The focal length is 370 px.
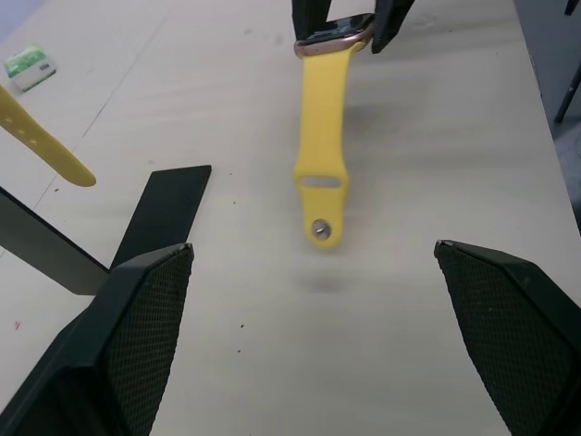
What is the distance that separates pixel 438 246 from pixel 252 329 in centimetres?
12.3

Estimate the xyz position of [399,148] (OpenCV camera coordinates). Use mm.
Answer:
(70, -45, 238)

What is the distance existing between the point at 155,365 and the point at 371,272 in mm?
137

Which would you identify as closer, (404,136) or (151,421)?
(151,421)

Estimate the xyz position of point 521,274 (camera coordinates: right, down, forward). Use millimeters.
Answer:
(46, 11, 72)

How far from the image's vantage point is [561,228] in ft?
0.59

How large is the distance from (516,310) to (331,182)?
11.1 centimetres

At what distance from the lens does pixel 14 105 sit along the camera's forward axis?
0.529ft

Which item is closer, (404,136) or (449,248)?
(449,248)

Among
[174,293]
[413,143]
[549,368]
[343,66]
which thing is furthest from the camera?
[413,143]

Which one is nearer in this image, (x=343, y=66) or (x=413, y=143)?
(x=343, y=66)

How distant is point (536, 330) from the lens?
65 millimetres

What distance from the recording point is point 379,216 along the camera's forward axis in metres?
0.21

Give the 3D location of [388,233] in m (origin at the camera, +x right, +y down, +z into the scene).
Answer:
(0.054, 0.009, 0.204)

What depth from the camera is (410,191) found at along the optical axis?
21.7cm

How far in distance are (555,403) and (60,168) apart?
21.4 centimetres

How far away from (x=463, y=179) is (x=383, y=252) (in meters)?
0.07

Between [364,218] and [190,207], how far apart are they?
0.407 feet

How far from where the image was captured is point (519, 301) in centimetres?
6.9

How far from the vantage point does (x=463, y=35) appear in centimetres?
28.9

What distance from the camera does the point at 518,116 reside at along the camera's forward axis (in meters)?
0.23

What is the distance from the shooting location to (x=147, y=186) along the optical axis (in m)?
0.29

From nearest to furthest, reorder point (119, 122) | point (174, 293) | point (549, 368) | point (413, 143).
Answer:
1. point (549, 368)
2. point (174, 293)
3. point (413, 143)
4. point (119, 122)
